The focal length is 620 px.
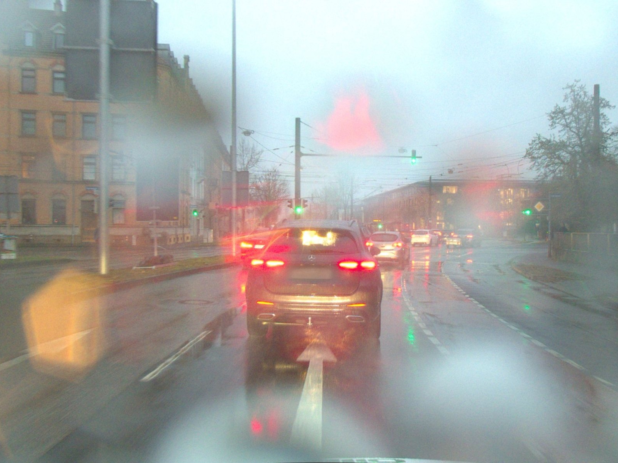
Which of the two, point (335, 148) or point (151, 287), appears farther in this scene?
point (151, 287)

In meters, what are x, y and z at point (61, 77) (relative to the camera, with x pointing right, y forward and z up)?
(-6.53, 16.64, 3.88)

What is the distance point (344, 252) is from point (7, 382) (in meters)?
3.91

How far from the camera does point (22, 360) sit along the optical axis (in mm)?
7143

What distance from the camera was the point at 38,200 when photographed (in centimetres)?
5193

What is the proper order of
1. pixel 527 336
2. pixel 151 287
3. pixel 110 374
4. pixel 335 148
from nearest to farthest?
pixel 110 374, pixel 335 148, pixel 527 336, pixel 151 287

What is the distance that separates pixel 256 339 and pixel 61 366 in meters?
2.21

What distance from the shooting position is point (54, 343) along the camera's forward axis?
7990mm

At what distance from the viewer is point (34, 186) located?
2044 inches

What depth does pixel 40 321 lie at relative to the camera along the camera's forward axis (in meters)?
10.0

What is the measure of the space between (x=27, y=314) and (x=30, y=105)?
4652cm

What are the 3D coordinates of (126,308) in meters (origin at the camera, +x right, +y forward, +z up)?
(-3.37, 11.60, -1.35)

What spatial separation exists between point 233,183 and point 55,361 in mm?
21330

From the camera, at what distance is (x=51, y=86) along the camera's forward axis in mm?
52213

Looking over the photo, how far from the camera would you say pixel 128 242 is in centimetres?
5350

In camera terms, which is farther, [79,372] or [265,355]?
[265,355]

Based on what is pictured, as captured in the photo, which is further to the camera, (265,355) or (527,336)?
(527,336)

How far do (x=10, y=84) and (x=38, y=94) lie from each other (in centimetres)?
215

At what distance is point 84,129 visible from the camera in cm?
5294

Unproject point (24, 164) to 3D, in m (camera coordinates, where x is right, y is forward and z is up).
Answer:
(-23.37, 51.76, 5.29)

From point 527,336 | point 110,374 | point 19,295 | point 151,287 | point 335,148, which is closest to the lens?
point 110,374

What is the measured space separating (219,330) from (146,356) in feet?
2.94

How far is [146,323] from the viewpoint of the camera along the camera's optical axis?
986 cm
